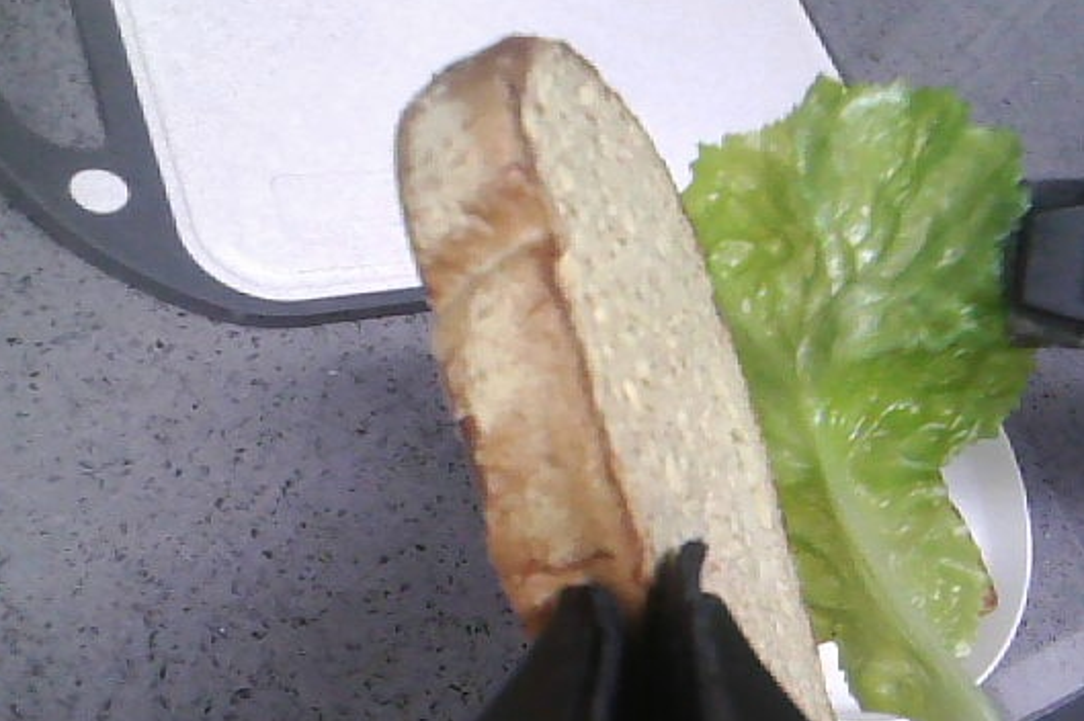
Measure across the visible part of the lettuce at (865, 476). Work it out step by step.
Real size: about 15.8 cm
Edges: (851, 87), (874, 708)
Apparent size = sqrt((874 - 851)^2 + (708 - 87)^2) = 621 px
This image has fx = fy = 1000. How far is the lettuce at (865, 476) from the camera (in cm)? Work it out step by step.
Depth = focal length * real size / apparent size = 1000 * 15.8 / 621 = 25.4 cm
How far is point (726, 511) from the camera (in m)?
0.150
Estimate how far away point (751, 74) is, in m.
0.451
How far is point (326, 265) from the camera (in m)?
0.320
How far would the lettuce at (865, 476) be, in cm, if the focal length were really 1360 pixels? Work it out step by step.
Depth = focal length * real size / apparent size = 1360 * 15.8 / 621 = 34.6 cm
